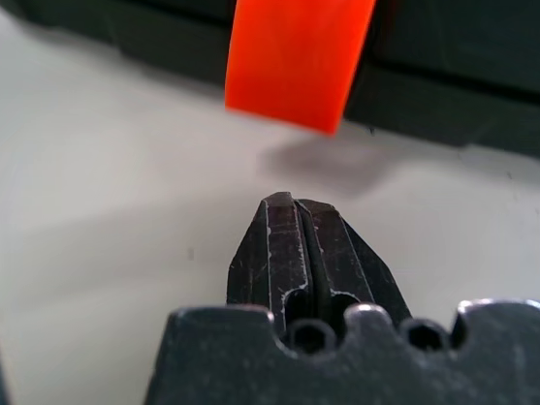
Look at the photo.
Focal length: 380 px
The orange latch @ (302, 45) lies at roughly 3.0 inches from the camera.
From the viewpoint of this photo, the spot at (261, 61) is 3.1 inches away.
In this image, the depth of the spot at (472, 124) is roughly 4.6 inches.
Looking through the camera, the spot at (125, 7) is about 4.5 inches away.
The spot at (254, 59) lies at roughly 3.1 inches from the camera.
